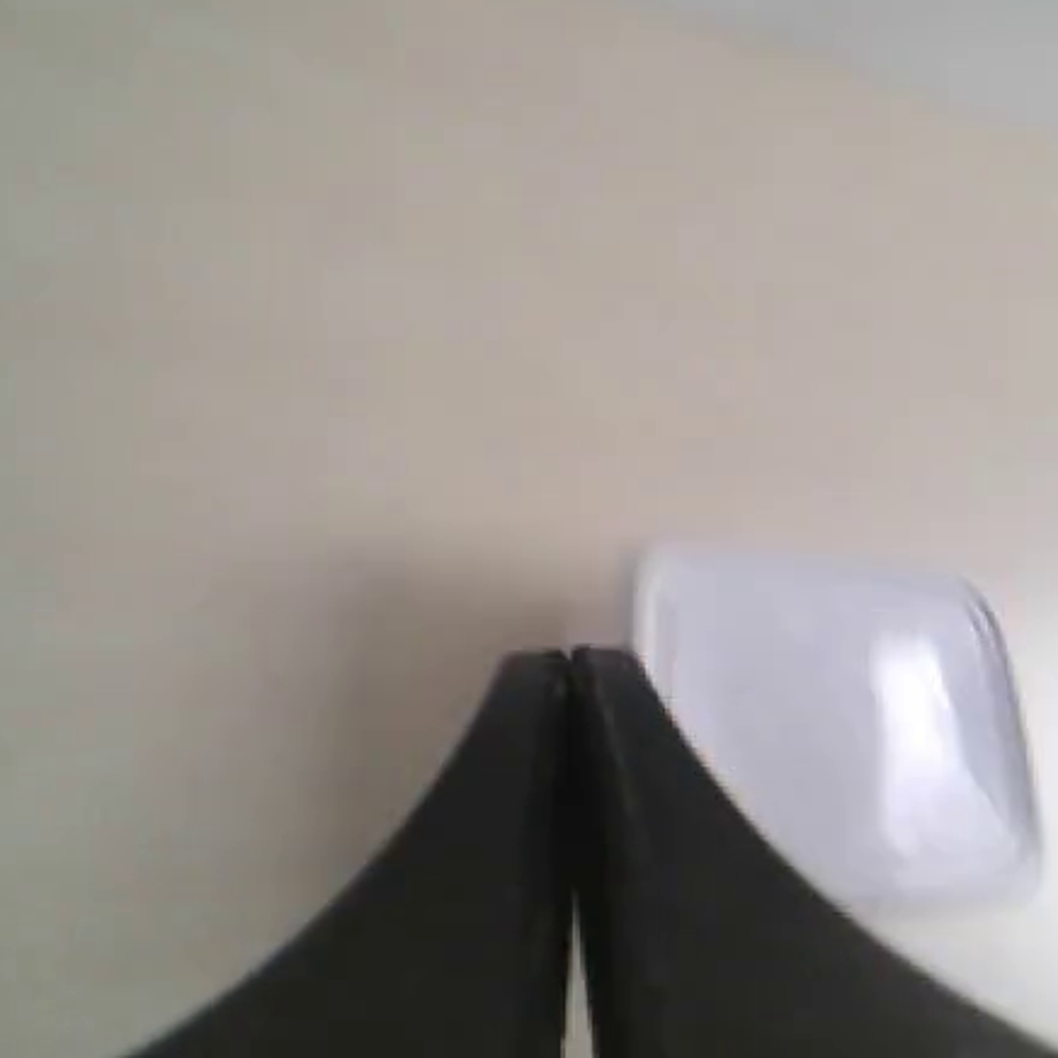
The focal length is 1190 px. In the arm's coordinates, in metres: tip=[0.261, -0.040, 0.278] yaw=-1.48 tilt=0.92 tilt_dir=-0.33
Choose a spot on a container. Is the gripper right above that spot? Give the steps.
Container: at (840, 721)
Going straight down, the gripper lands at: (83, 922)
Offset right in the picture ≈ 0.296 m
Offset up in the picture ≈ 0.089 m
Picture right, in the arm's axes = (cos(yaw), sin(yaw)) = (cos(-1.48), sin(-1.48)) = (0.091, -0.996)
Picture up, in the arm's axes = (-sin(yaw), cos(yaw)) = (0.996, 0.091)
Move = offset right × picture right + offset up × picture up = 0.296 × (0.091, -0.996) + 0.089 × (0.996, 0.091) = (0.116, -0.287) m
New position = tip + move = (0.261, -0.040) + (0.116, -0.287) = (0.377, -0.327) m
Length of the move = √(0.116² + (-0.287)²) = 0.310 m
Lined up (within 0.02 m)? 0.310 ≥ 0.02, so no
